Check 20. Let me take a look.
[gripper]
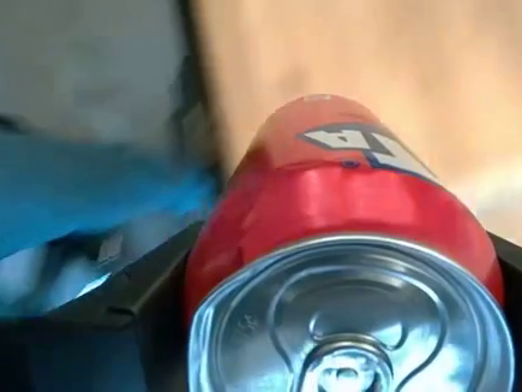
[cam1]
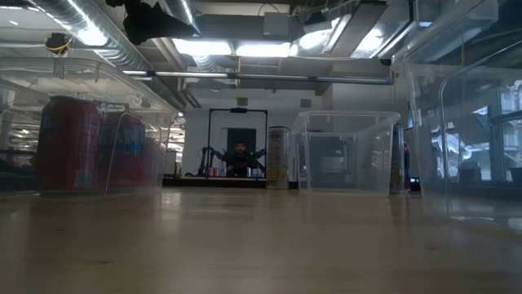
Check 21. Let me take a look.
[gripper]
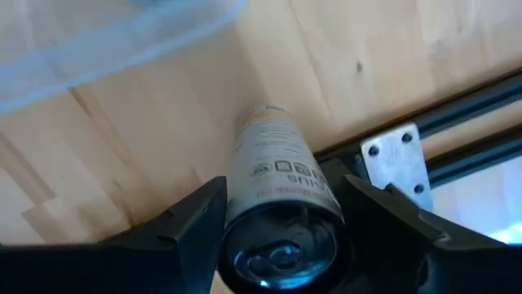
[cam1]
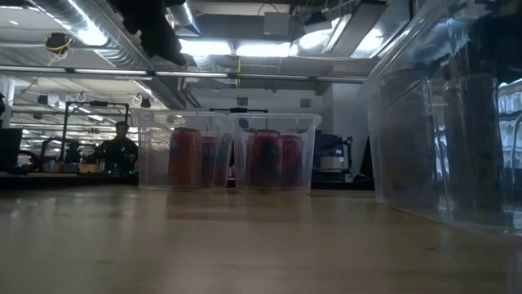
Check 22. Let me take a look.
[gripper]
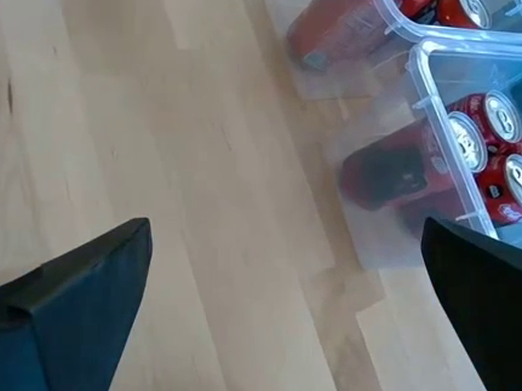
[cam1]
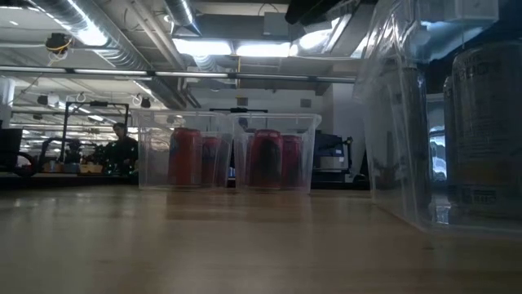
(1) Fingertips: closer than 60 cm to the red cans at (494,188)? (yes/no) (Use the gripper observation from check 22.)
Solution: yes
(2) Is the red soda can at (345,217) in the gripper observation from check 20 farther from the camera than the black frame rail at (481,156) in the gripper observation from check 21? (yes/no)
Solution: no
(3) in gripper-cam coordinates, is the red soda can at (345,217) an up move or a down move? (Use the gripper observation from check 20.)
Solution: up
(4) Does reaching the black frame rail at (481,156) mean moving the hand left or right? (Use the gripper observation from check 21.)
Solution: right
